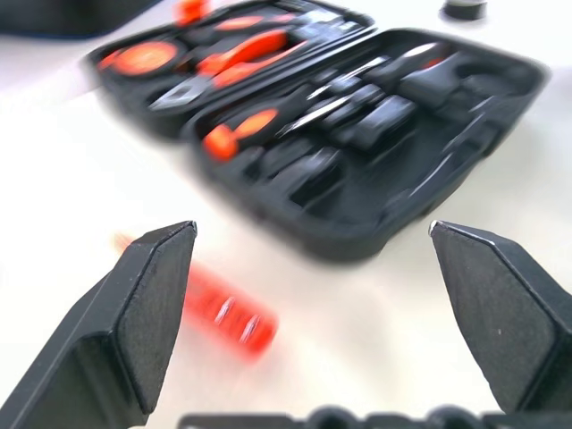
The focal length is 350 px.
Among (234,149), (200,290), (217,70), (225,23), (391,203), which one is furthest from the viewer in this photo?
(225,23)

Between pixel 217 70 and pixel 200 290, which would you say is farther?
pixel 217 70

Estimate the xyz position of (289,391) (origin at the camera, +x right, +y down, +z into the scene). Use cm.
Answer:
(0.1, 6.1, 12.0)

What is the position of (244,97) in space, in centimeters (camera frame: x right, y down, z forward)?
(-2.7, -7.7, 23.1)

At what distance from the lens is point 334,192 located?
0.656ft

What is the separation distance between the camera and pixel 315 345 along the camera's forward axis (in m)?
0.13

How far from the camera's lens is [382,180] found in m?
0.21

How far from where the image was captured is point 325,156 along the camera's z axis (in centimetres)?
19.7

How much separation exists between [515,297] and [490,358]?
16mm

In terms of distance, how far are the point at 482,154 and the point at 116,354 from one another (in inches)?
7.77

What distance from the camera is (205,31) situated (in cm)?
30.9

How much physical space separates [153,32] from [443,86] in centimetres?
24.4

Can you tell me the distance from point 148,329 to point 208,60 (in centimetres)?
25.0

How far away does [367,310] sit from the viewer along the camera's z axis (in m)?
0.14

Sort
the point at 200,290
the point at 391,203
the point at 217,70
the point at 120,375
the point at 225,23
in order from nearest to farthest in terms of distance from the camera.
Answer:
1. the point at 120,375
2. the point at 200,290
3. the point at 391,203
4. the point at 217,70
5. the point at 225,23

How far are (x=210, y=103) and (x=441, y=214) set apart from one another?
0.506 feet

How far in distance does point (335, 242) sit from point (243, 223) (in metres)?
0.05

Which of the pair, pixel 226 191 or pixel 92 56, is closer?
pixel 226 191

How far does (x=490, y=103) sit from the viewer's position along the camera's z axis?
0.757 feet

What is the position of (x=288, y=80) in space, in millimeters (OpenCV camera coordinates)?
(2, -96, 251)

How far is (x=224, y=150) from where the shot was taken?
20.1cm

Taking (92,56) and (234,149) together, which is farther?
(92,56)

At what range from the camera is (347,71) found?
0.913 feet
